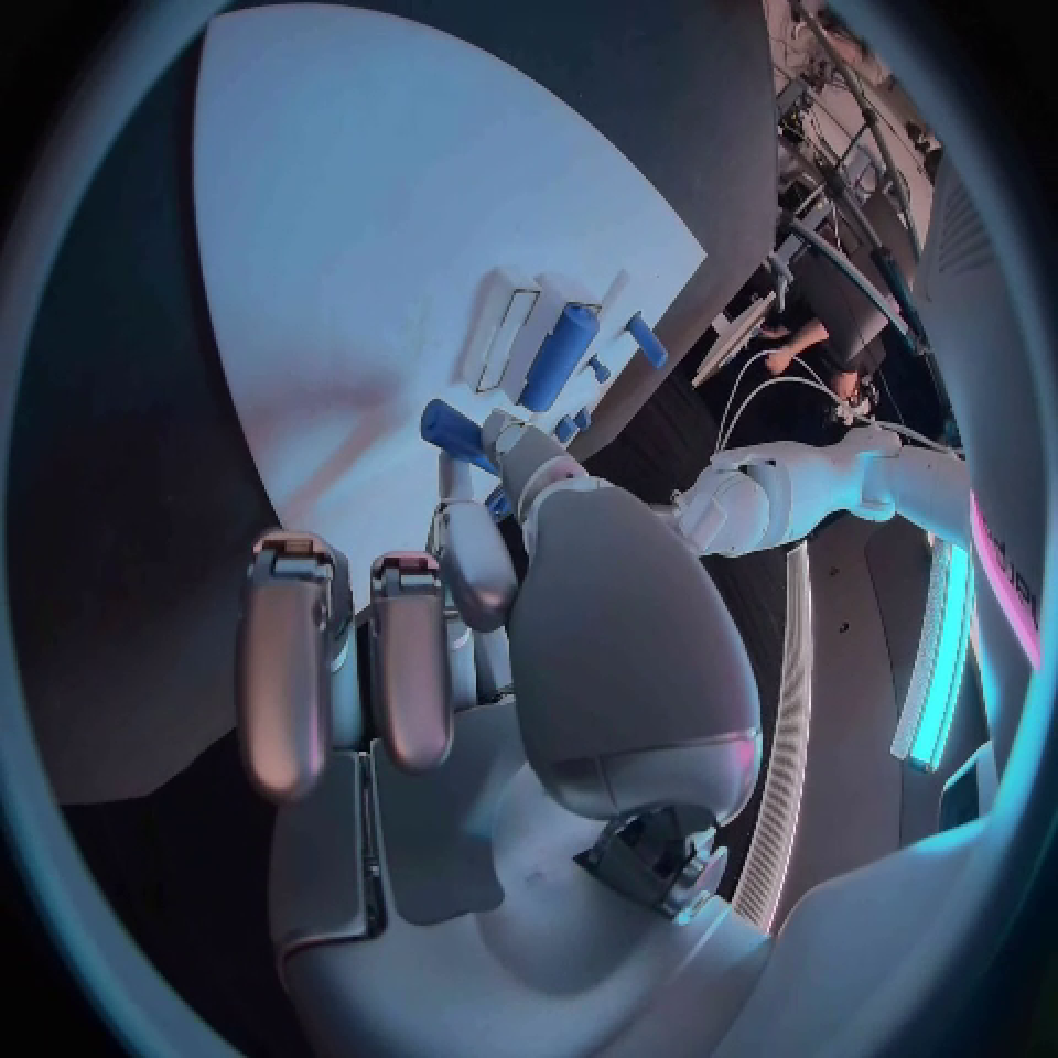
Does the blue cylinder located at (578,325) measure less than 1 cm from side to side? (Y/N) N.
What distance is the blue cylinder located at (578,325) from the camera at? That's 14.1 cm.
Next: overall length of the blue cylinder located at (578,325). It's 6.4 cm long.
